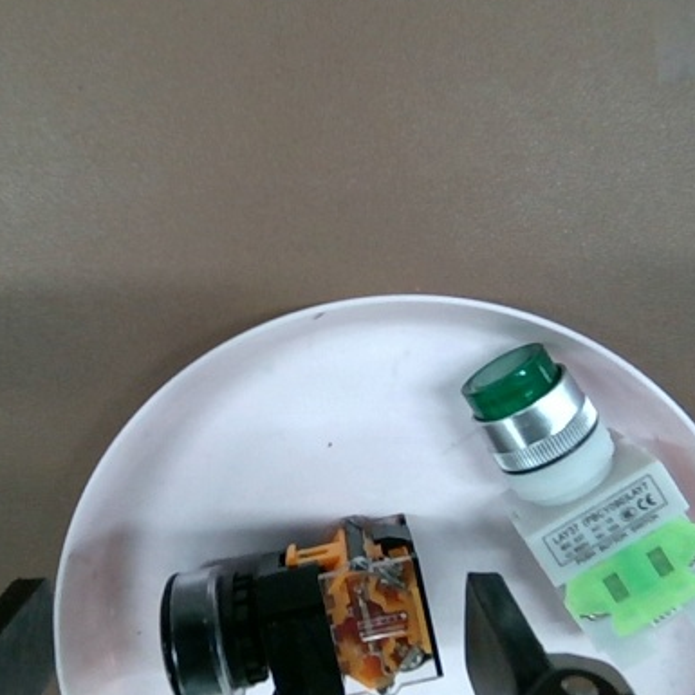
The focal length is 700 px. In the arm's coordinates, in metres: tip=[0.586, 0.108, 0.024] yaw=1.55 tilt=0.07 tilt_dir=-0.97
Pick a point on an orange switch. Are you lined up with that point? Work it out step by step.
Orange switch: pixel (302, 618)
Where the gripper would land: (270, 563)
Gap right in the picture ≈ 0.008 m
Gap up in the picture ≈ -0.009 m
Picture right, in the arm's axes = (cos(yaw), sin(yaw)) = (cos(1.55), sin(1.55)) = (0.021, 1.000)
Picture up, in the arm's axes = (-sin(yaw), cos(yaw)) = (-1.000, 0.021)
Move = gap right · picture right + gap up · picture up = 0.008 · (0.021, 1.000) + (-0.009) · (-1.000, 0.021) = (0.009, 0.008) m
Goal = tip + move = (0.586, 0.108) + (0.009, 0.008) = (0.595, 0.116) m
Length of the move = √(0.009² + 0.008²) = 0.012 m
Lined up (within 0.02 m)? 0.012 < 0.02, so yes
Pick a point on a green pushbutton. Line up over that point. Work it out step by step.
Green pushbutton: pixel (573, 491)
Where the gripper would land: (270, 563)
Gap right in the picture ≈ 0.073 m
Gap up in the picture ≈ 0.023 m
Picture right, in the arm's axes = (cos(yaw), sin(yaw)) = (cos(1.55), sin(1.55)) = (0.021, 1.000)
Picture up, in the arm's axes = (-sin(yaw), cos(yaw)) = (-1.000, 0.021)
Move = gap right · picture right + gap up · picture up = 0.073 · (0.021, 1.000) + 0.023 · (-1.000, 0.021) = (-0.021, 0.073) m
Goal = tip + move = (0.586, 0.108) + (-0.021, 0.073) = (0.565, 0.181) m
Length of the move = √((-0.021)² + 0.073²) = 0.076 m
Lined up to begin with (within 0.02 m)? 0.076 ≥ 0.02, so no
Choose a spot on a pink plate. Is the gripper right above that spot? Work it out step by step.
Pink plate: pixel (268, 430)
Where the gripper would land: (270, 563)
Gap right in the picture ≈ -0.002 m
Gap up in the picture ≈ 0.030 m
Picture right, in the arm's axes = (cos(yaw), sin(yaw)) = (cos(1.55), sin(1.55)) = (0.021, 1.000)
Picture up, in the arm's axes = (-sin(yaw), cos(yaw)) = (-1.000, 0.021)
Move = gap right · picture right + gap up · picture up = -0.002 · (0.021, 1.000) + 0.030 · (-1.000, 0.021) = (-0.030, -0.001) m
Goal = tip + move = (0.586, 0.108) + (-0.030, -0.001) = (0.556, 0.107) m
Length of the move = √((-0.030)² + (-0.001)²) = 0.030 m
Lined up (within 0.02 m)? 0.030 ≥ 0.02, so no
